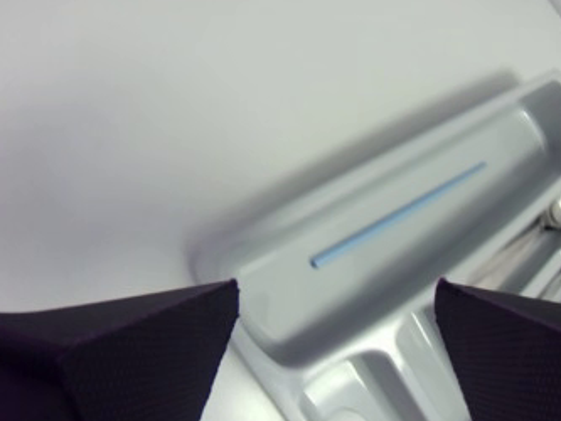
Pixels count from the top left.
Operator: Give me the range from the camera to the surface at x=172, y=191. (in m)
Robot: 0.234 meters or so.
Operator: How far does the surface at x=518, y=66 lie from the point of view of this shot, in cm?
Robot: 34.0 centimeters.
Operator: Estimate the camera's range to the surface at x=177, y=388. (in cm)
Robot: Its depth is about 7.8 centimeters.
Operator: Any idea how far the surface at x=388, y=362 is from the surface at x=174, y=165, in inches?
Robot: Approximately 7.0 inches.
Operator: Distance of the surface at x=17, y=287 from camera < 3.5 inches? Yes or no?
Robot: no
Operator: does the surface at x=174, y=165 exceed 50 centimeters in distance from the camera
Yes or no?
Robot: no
